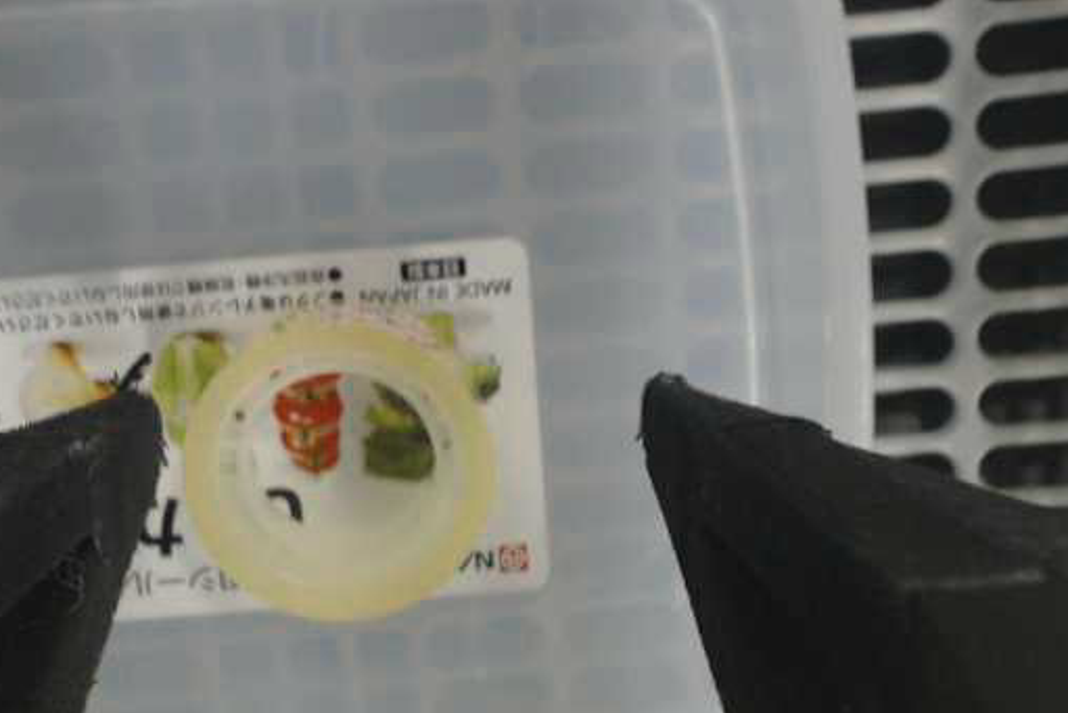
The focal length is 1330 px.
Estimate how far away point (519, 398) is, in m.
0.189
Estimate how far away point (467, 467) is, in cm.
18.7
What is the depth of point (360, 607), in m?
0.185
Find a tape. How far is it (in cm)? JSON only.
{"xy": [377, 542], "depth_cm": 19.2}
